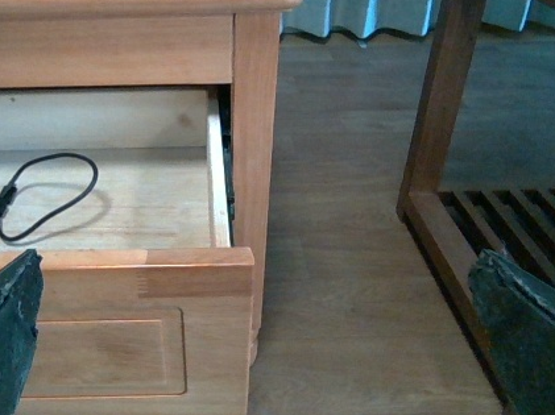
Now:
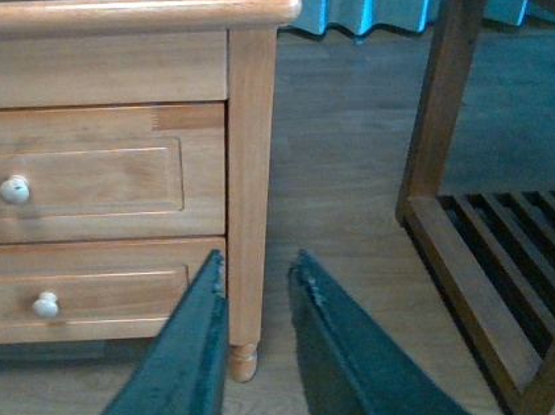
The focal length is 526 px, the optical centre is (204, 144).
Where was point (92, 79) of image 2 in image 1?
[103, 61]
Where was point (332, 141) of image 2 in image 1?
[335, 140]
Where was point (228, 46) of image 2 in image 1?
[234, 30]
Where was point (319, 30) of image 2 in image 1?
[324, 33]
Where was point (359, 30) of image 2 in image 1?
[363, 34]
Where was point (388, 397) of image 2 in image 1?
on the gripper
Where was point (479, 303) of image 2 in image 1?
hidden
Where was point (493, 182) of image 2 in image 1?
[493, 180]
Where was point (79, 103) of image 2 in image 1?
[90, 84]
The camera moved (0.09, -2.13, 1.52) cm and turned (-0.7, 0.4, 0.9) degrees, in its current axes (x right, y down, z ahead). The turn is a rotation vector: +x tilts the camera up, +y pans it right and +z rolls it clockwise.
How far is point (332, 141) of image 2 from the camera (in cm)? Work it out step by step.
In image 1: (335, 140)
Lens distortion: small
With the camera's turn undone = (335, 140) rotated by (0.7, -0.4, -0.9) degrees = (331, 132)
Disparity in y = 132 − 141 = -9 px, too small to triangulate
Depth ≈ 111.5 cm
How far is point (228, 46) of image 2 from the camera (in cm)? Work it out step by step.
In image 1: (234, 30)
Lens distortion: small
With the camera's turn undone = (234, 30) rotated by (0.7, -0.4, -0.9) degrees = (229, 23)
Disparity in y = 23 − 46 = -23 px
Pixels from centre = 23 − 144 = -121 px
Depth = (focal length × move down − pixels from centre × move ahead) ÷ disparity = (526 × (-2.13) − (-121) × 1.52) ÷ (-23) = (-1120.38 − (-183.92)) ÷ (-23) = -936.46 ÷ (-23) = 40.7 cm
